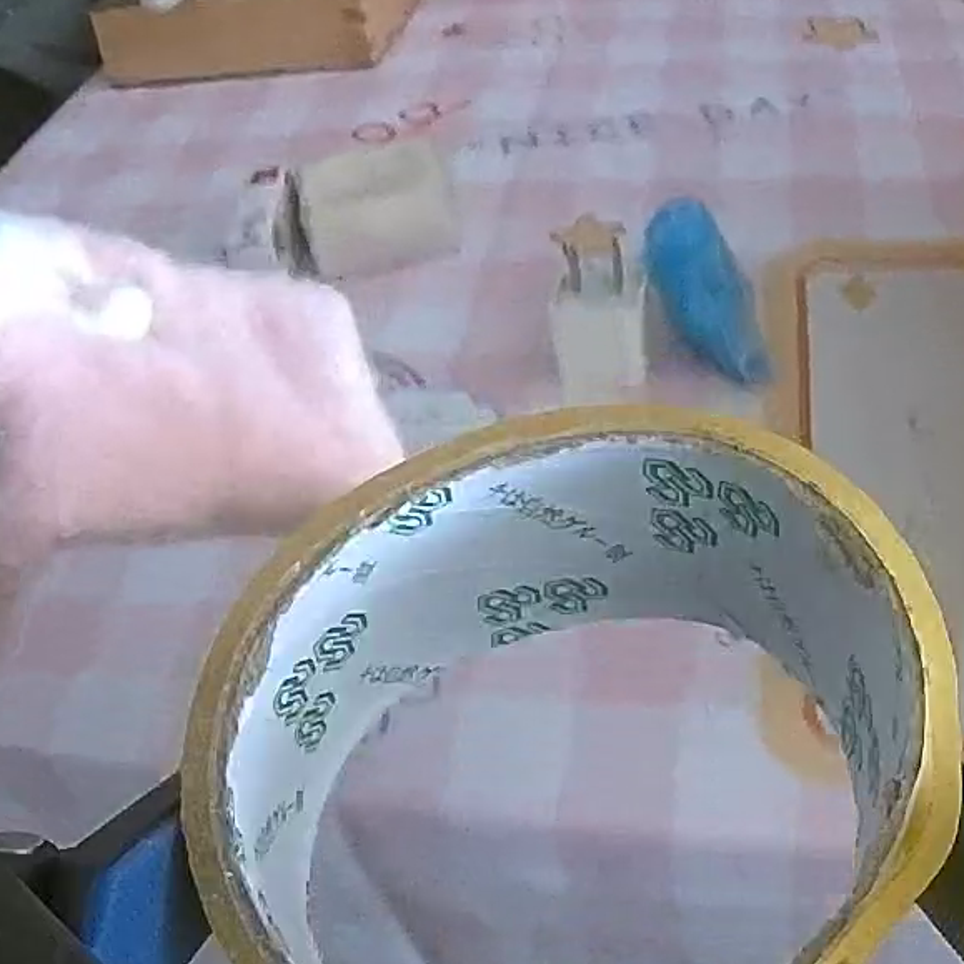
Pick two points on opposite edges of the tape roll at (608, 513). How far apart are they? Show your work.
Real span ≈ 7.1 cm
Edges: (183, 765), (959, 765)
Span in the image = 959 − 183 = 776 px
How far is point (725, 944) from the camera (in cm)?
28.9
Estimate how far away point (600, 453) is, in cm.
13.5
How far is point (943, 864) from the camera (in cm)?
10.6
